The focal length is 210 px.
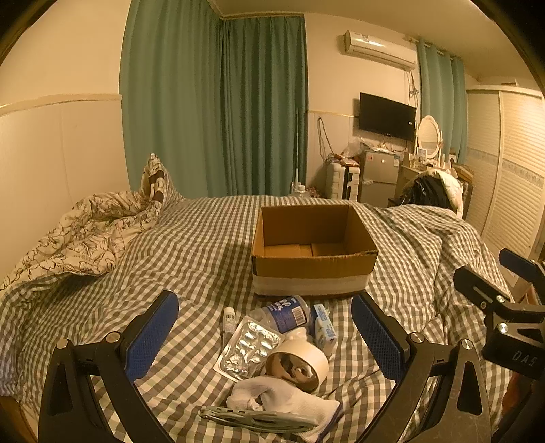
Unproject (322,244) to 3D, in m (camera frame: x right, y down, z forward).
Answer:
(0.146, 0.029, 0.516)

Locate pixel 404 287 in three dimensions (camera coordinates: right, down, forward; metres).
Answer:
(0.306, 0.119, 0.375)

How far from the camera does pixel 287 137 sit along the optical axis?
7.097 feet

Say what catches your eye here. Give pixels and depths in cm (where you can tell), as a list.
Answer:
- crumpled floral quilt (78, 242)
- white wardrobe (511, 184)
- fridge (378, 177): 178.9 cm
- plastic bottle (286, 313): 30.4 cm
- empty open cardboard box (313, 252)
- foil pill blister (250, 347): 26.4 cm

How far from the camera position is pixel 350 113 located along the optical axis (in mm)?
1883

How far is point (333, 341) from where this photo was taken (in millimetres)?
255

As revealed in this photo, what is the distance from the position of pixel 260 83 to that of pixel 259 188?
125.7cm

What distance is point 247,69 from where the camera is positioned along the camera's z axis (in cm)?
180.5

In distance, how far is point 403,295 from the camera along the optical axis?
0.358 meters

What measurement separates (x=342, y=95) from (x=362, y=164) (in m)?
0.832

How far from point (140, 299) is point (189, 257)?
0.618 feet

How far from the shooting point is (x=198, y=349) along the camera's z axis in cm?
24.8

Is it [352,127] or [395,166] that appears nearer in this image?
[395,166]

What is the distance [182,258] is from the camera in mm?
472

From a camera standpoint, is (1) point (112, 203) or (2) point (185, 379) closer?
(2) point (185, 379)

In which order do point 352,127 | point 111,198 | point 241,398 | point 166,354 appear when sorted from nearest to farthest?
point 241,398, point 166,354, point 111,198, point 352,127

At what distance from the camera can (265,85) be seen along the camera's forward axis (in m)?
1.900

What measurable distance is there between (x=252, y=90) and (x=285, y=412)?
8.243 feet
